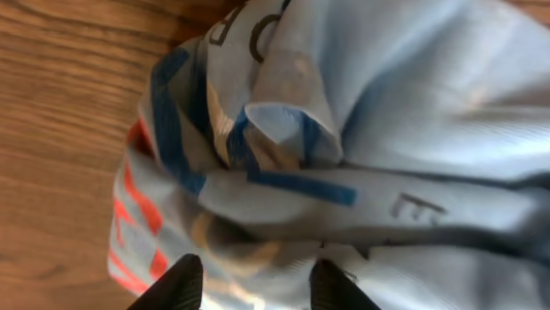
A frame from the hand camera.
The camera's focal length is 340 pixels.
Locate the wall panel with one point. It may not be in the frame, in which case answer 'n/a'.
n/a

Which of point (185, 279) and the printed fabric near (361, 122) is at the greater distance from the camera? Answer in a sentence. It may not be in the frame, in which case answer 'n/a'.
The printed fabric near (361, 122) is more distant.

